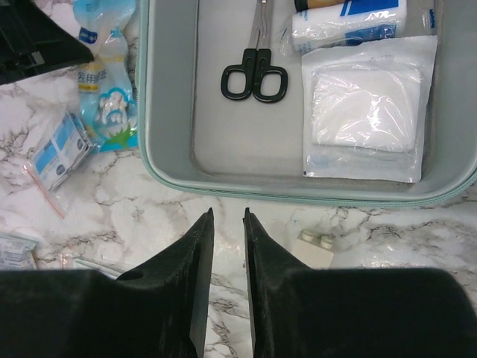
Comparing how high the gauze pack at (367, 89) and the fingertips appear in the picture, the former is higher.
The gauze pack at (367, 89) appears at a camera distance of 226 millimetres.
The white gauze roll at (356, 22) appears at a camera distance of 218 millimetres.
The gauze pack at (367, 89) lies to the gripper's right.
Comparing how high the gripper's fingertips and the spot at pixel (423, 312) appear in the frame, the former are higher.
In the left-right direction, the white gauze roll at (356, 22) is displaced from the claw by 95 millimetres to the right.
